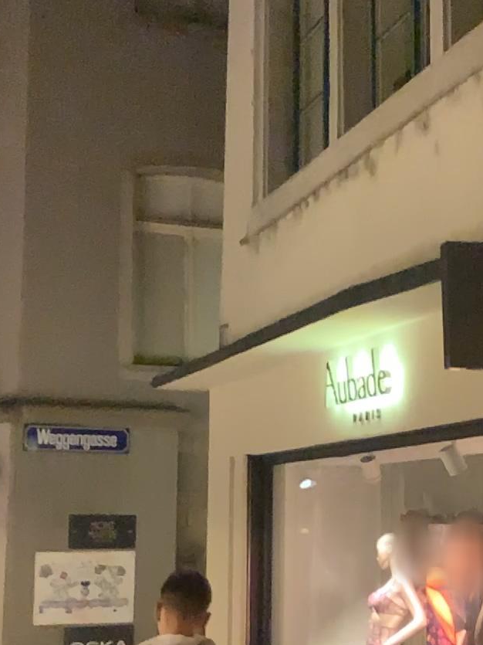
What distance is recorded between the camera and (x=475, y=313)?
145 inches

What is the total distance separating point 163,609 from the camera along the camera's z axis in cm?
401

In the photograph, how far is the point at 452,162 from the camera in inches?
191

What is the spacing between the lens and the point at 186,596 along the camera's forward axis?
13.2ft
